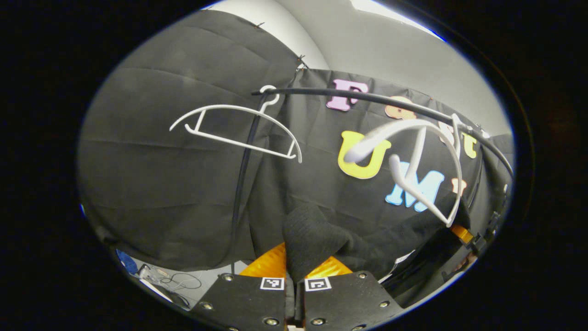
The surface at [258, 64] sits 77.9 cm from the camera.
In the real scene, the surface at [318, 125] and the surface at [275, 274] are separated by 99.3 cm, point to point.
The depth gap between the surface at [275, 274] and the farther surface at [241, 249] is 94.3 cm.
